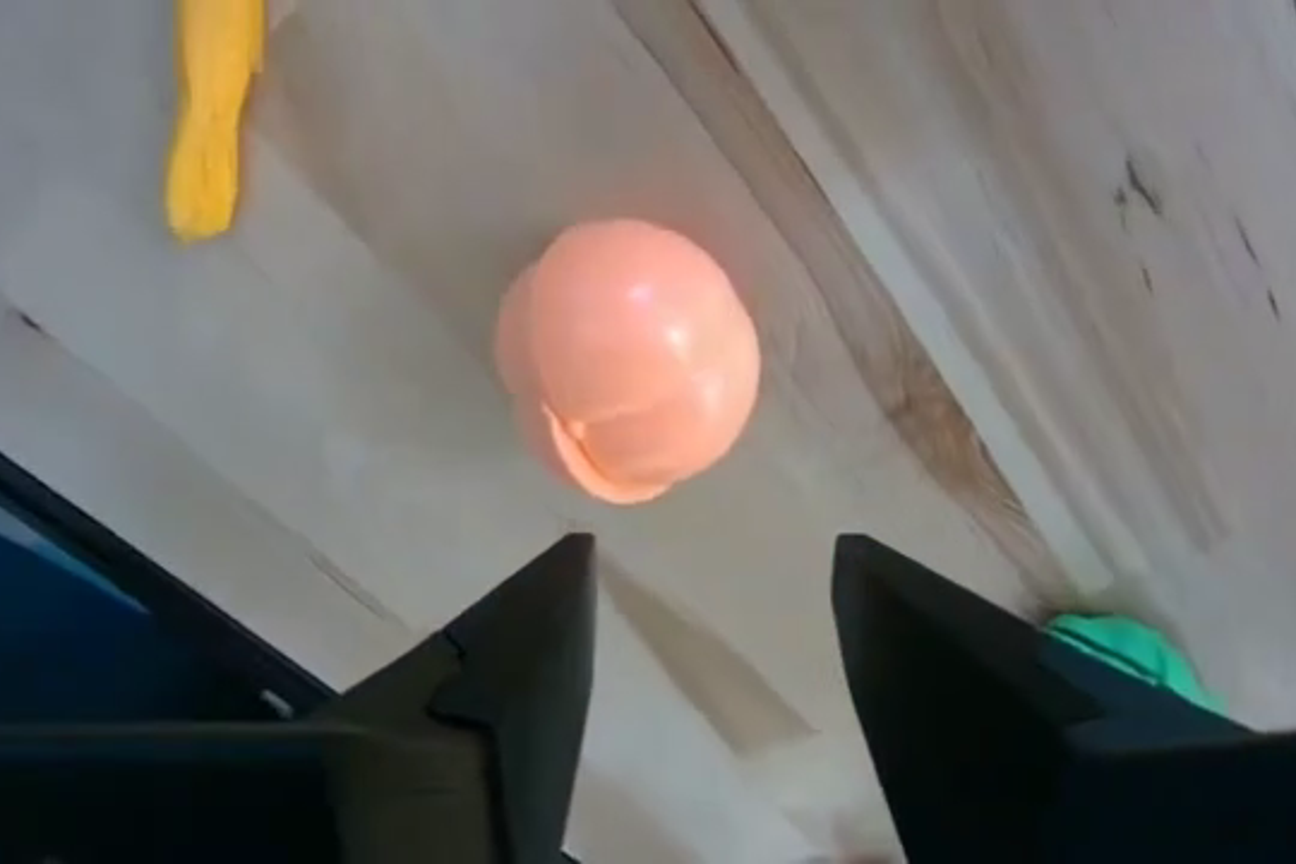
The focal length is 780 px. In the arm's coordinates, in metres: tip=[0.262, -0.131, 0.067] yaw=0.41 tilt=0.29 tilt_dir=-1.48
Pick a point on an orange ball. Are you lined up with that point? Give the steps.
Orange ball: at (625, 361)
Where the gripper would land: (736, 394)
Error right in the picture ~ -0.020 m
Error up in the picture ~ 0.009 m
Picture right, in the arm's axes = (cos(yaw), sin(yaw)) = (cos(0.41), sin(0.41)) = (0.917, 0.399)
Picture up, in the arm's axes = (-sin(yaw), cos(yaw)) = (-0.399, 0.917)
Move = error right * picture right + error up * picture up = -0.020 * (0.917, 0.399) + 0.009 * (-0.399, 0.917) = (-0.022, 0.000) m
Goal = tip + move = (0.262, -0.131) + (-0.022, 0.000) = (0.240, -0.131) m
Length of the move = sqrt((-0.022)**2 + 0.000**2) = 0.022 m
Lined up (within 0.02 m)? 0.022 >= 0.02, so no
